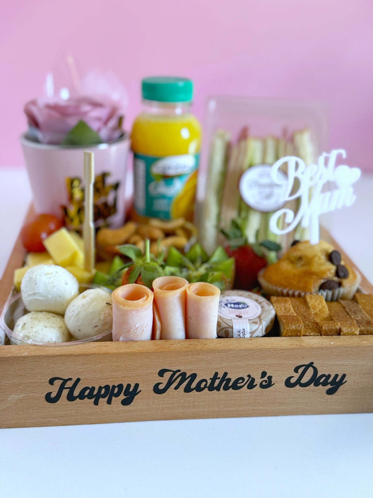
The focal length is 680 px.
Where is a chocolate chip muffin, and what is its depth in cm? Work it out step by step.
Location: (311, 273)
Endpoints: (260, 272), (358, 274)
Size in the image = √((358 − 260)² + (274 − 272)²) = 98 px
Physical size ≈ 7.2 cm
Depth = focal length × physical size / size in the image = 680 × 7.2 / 98 = 50.0 cm
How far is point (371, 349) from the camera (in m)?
0.435
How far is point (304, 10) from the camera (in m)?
0.780
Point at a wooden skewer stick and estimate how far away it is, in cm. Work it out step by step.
Location: (89, 212)
Endpoints: (88, 152), (90, 272)
Size in the image = √((90 − 88)² + (272 − 152)²) = 120 px
Physical size ≈ 8.9 cm
Depth = focal length × physical size / size in the image = 680 × 8.9 / 120 = 50.4 cm
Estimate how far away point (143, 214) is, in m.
0.638
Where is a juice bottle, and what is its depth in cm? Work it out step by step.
Location: (166, 150)
Endpoints: (165, 218), (167, 77)
Size in the image = √((167 − 165)² + (218 − 77)²) = 141 px
Physical size ≈ 12.6 cm
Depth = focal length × physical size / size in the image = 680 × 12.6 / 141 = 60.8 cm
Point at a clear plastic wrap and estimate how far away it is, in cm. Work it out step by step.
Location: (255, 153)
Endpoints: (208, 252), (284, 101)
Size in the image = √((284 − 208)² + (252 − 101)²) = 169 px
Physical size ≈ 15.1 cm
Depth = focal length × physical size / size in the image = 680 × 15.1 / 169 = 60.8 cm
